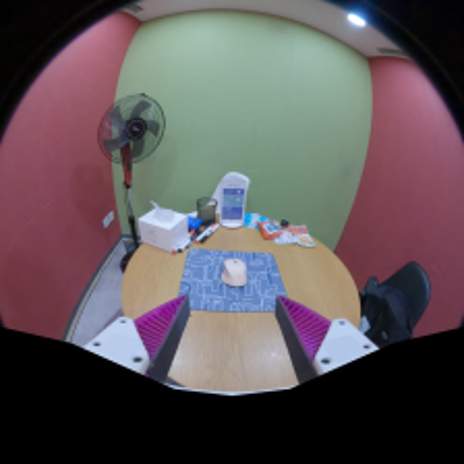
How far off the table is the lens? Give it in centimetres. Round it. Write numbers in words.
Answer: thirty-nine centimetres
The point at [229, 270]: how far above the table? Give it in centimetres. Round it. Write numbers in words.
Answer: four centimetres
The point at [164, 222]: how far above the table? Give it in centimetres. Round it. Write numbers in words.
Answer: nine centimetres
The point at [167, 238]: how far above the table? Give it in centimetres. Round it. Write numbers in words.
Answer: six centimetres
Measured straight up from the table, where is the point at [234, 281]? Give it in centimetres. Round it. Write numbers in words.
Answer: two centimetres
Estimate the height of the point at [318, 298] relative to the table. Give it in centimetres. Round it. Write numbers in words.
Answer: zero centimetres
